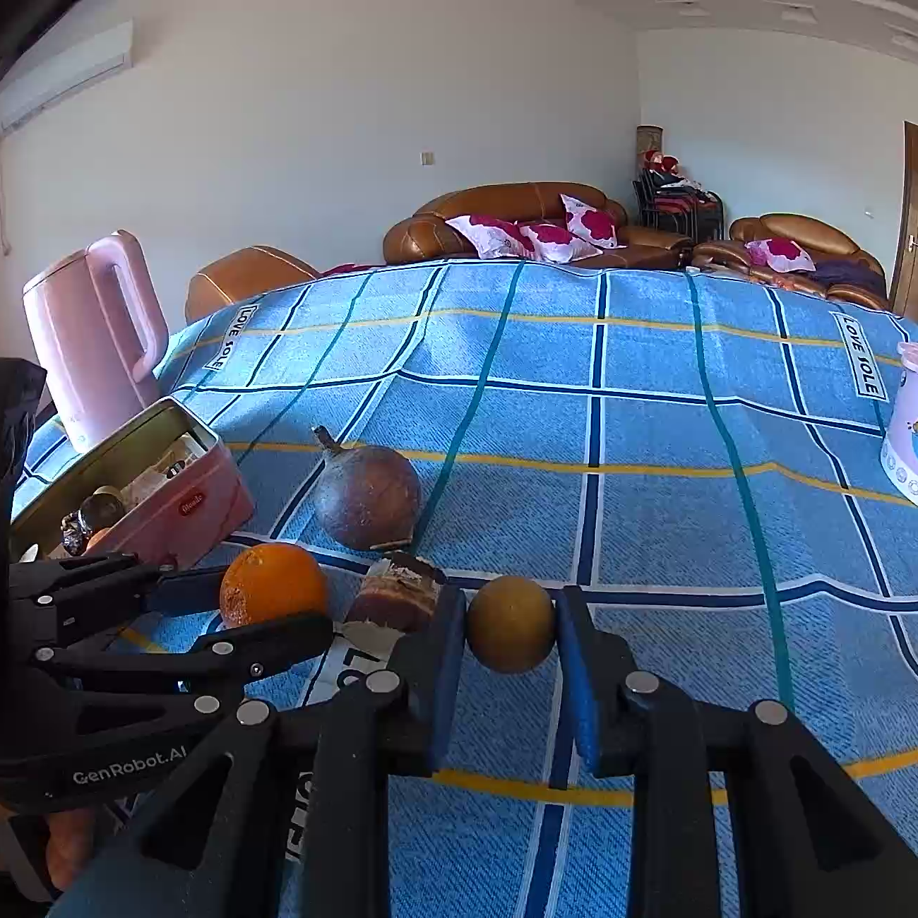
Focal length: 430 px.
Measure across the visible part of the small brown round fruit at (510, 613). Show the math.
Real size ≈ 2.8 cm
Edges: (510, 575), (510, 674)
Apparent size = 674 - 575 = 99 px
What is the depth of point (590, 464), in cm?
22.5
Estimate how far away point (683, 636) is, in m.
0.14
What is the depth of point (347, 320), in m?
0.37
